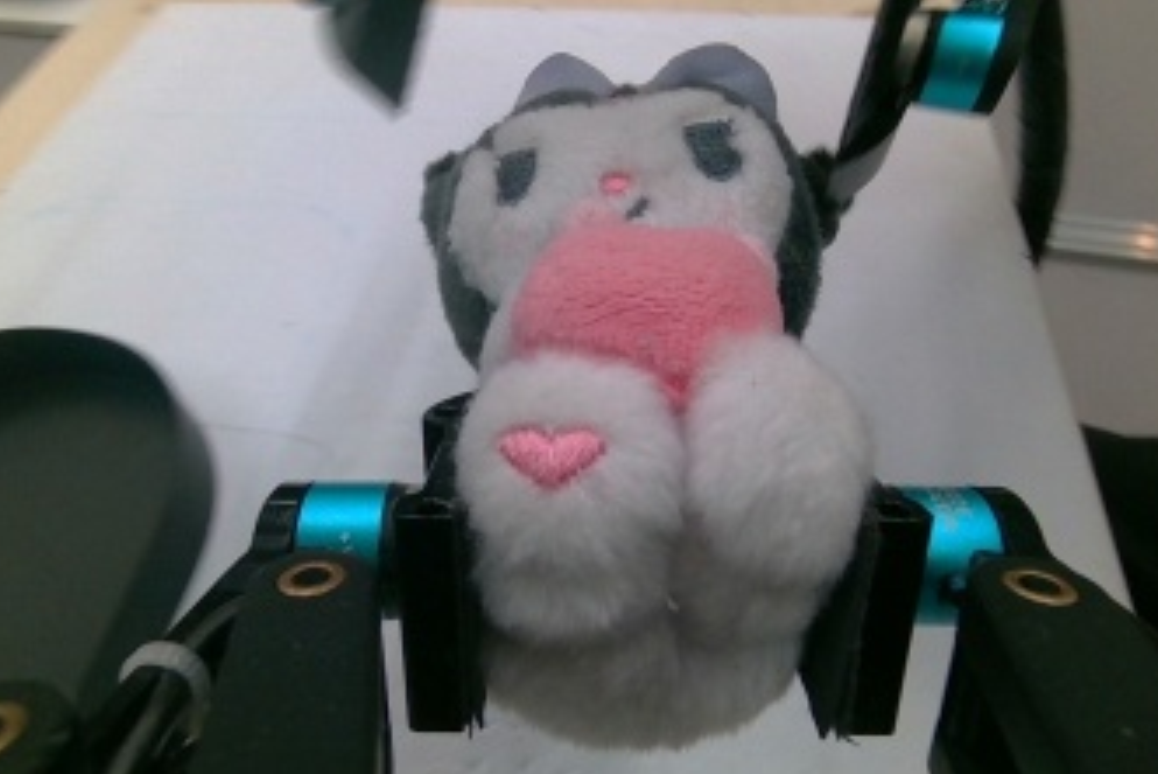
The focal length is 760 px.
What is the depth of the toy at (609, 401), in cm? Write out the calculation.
Real size ≈ 3.7 cm
Edge pixels: (468, 420), (826, 373)
Size in pixels = √((826 - 468)² + (420 - 373)²) = 361 px
Distance = focal length · real size / size in pixels = 760 · 3.7 / 361 = 7.8 cm
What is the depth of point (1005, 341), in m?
0.302
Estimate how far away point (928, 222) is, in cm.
34.3
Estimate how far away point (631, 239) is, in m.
0.086
